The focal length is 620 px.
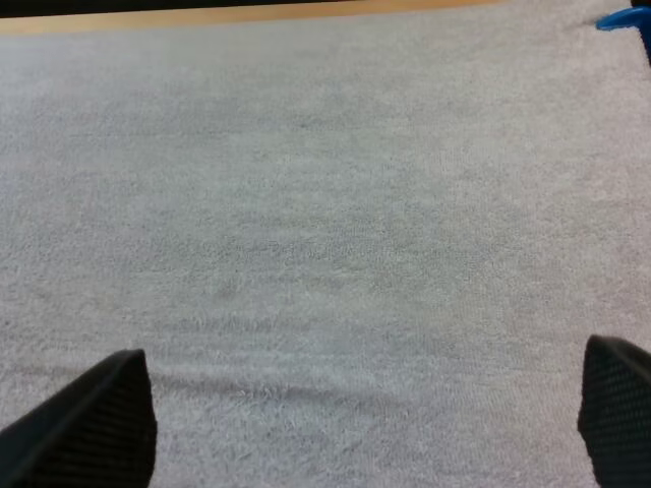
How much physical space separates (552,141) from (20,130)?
0.484 metres

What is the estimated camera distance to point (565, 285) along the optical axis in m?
0.396

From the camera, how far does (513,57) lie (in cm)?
57.2

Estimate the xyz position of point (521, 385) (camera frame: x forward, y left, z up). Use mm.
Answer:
(353, -107, -75)

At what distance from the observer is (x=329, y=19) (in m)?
0.663

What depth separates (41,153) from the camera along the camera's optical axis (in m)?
0.569

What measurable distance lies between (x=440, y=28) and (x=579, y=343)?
377 mm

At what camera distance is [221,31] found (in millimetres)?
679

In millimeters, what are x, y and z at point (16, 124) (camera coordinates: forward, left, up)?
(606, 306, 125)

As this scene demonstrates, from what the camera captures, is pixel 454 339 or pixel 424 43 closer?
pixel 454 339

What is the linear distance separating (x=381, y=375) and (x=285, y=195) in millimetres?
181

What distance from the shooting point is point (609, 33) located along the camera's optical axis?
1.899 ft

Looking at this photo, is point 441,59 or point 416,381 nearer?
point 416,381

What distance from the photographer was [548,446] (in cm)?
32.8

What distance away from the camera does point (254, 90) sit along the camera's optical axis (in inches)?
23.28

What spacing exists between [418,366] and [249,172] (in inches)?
9.07

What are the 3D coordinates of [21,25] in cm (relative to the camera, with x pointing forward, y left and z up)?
(75.4, 37.6, 27.6)

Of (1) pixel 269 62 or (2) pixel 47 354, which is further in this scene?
(1) pixel 269 62

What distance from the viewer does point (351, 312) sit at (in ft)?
1.321

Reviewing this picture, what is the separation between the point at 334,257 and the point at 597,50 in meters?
0.327

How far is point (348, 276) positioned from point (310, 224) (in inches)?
2.37
